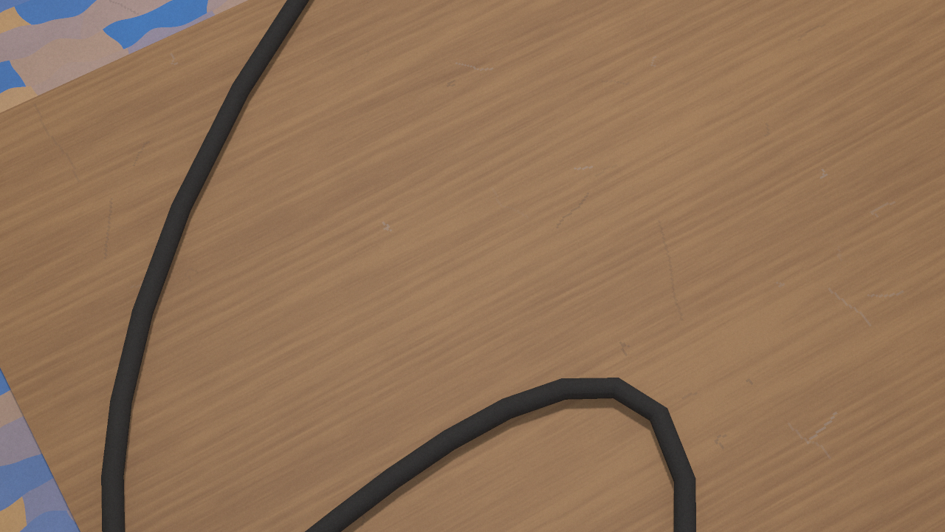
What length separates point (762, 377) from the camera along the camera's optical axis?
38.7 cm

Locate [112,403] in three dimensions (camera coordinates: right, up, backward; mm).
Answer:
(-83, -31, -379)

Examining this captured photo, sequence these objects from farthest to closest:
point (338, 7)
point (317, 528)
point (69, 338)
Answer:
point (338, 7) → point (69, 338) → point (317, 528)

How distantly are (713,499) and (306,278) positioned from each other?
11.0 centimetres

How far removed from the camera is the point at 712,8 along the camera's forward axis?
0.436m

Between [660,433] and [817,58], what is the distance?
11.6cm

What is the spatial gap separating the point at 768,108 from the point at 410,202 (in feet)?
0.312

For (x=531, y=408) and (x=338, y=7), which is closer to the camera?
(x=531, y=408)

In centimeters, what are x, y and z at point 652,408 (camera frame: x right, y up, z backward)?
(4.1, -3.3, -37.8)

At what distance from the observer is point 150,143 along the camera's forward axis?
0.416 metres

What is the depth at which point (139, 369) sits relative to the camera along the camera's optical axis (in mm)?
385

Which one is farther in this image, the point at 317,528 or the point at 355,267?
the point at 355,267

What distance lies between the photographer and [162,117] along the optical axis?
420 millimetres

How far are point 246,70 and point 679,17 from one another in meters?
0.114

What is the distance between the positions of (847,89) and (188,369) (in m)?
0.181

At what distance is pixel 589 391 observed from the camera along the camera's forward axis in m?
0.380

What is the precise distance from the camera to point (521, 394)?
1.245ft

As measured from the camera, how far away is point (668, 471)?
0.376m

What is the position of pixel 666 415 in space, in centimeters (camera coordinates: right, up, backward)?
(4.4, -3.4, -37.7)

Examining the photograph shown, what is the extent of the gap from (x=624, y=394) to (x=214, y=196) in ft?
0.372

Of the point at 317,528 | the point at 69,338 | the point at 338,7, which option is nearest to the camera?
the point at 317,528

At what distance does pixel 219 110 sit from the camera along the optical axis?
1.364 ft
